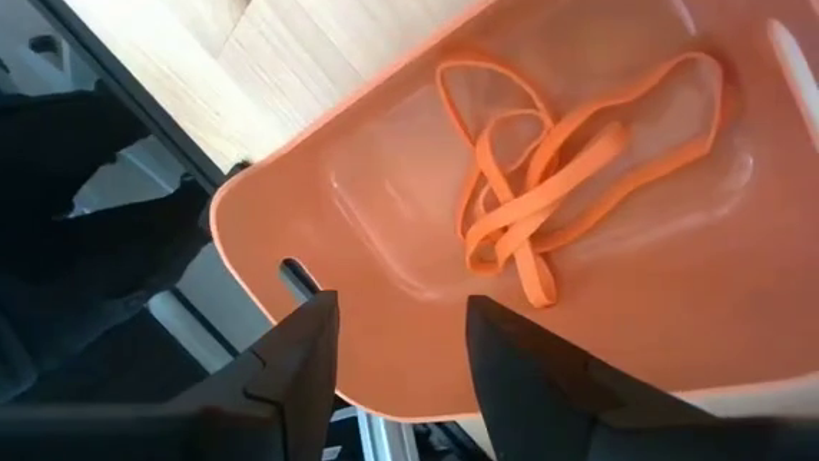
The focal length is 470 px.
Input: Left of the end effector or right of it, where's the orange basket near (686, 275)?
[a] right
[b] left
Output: a
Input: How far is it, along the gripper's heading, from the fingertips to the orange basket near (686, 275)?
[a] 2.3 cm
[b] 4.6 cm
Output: a
